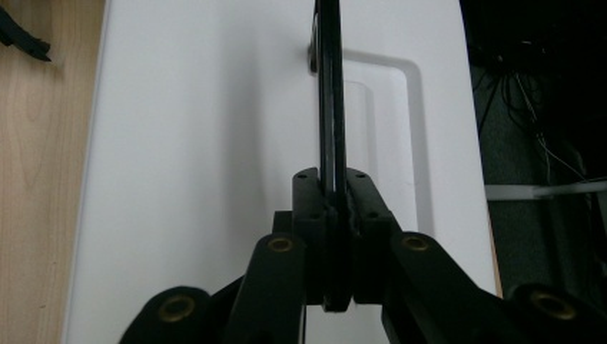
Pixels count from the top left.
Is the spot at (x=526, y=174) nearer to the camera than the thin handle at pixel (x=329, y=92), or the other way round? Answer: the thin handle at pixel (x=329, y=92)
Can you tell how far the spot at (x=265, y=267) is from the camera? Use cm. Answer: 6.4 cm
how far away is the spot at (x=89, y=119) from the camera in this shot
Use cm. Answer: 24.2 cm
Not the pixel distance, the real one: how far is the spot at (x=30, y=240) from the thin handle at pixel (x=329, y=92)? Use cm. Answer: 24.2 cm
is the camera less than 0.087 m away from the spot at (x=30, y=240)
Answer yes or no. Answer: no
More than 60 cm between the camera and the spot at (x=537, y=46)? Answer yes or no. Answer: yes
